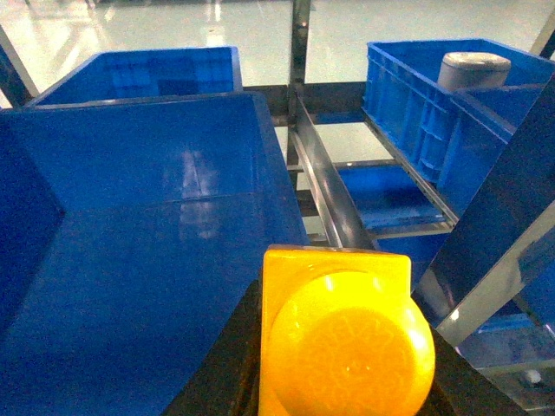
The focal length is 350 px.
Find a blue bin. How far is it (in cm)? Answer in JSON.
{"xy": [133, 74], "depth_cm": 83.0}
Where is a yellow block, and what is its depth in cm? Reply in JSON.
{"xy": [348, 351], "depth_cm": 6.1}
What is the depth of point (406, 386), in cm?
5.9
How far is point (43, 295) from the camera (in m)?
0.437
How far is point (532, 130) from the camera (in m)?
0.165
